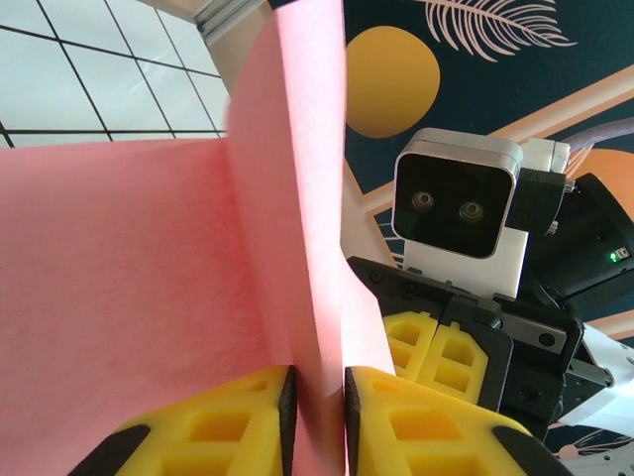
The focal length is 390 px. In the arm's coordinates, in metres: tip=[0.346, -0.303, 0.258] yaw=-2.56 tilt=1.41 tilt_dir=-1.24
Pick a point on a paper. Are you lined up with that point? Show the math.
Paper: at (288, 198)
Spot straight below the gripper: left of the image
Error right in the image ≈ -0.040 m (measured parallel to the ground, though from here the point appears right of the landing spot)
Error up in the image ≈ 0.013 m
Image right, in the arm's axes = (cos(yaw), sin(yaw)) = (cos(-2.56), sin(-2.56)) = (-0.836, -0.549)
Image up, in the arm's axes = (-sin(yaw), cos(yaw)) = (0.549, -0.836)
Move = error right · image right + error up · image up = -0.040 · (-0.836, -0.549) + 0.013 · (0.549, -0.836) = (0.041, 0.011) m
Goal = tip + move = (0.346, -0.303) + (0.041, 0.011) = (0.387, -0.292) m
Length of the move = √(0.041² + 0.011²) = 0.042 m
Lined up (within 0.02 m)? 0.042 ≥ 0.02, so no
